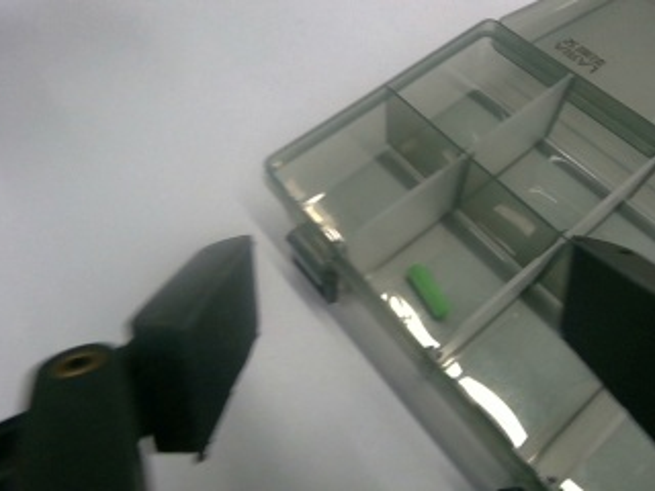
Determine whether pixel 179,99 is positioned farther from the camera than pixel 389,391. yes
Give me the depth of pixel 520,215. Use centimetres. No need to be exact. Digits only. 16
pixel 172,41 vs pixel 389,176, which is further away pixel 172,41
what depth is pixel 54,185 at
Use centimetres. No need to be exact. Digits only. 24
